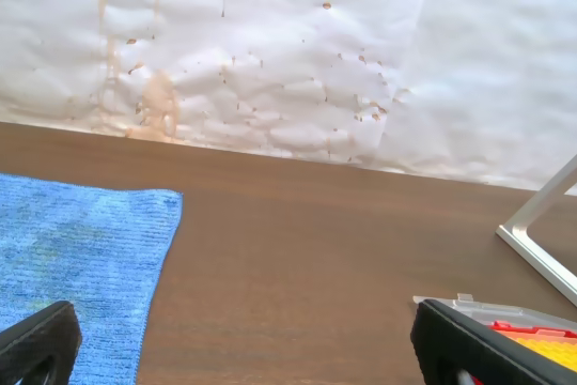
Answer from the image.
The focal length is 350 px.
Give the along-axis distance from the fingertip plane to the cloth at [20, 242].
(1) 0.120 metres
(2) 0.071 metres
(3) 0.202 metres
(4) 0.042 metres
(3)
Should the end effector go left or right so it's aligned with the cloth at [20, 242]?
(1) left
(2) right
(1)
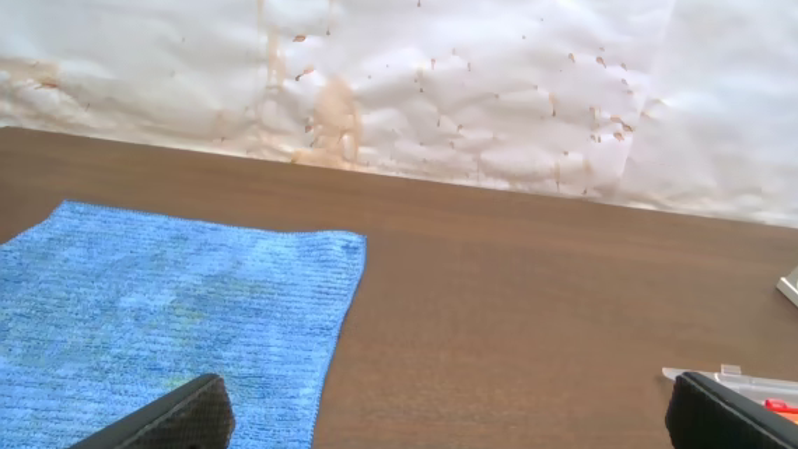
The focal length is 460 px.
Give the along-axis distance from the fingertip plane to the cloth at [150, 300].
(1) 0.128 metres
(2) 0.314 metres
(3) 0.082 metres
(4) 0.201 metres
(4)
Should the end effector go left or right so it's aligned with the cloth at [150, 300]?
(1) right
(2) left
(2)
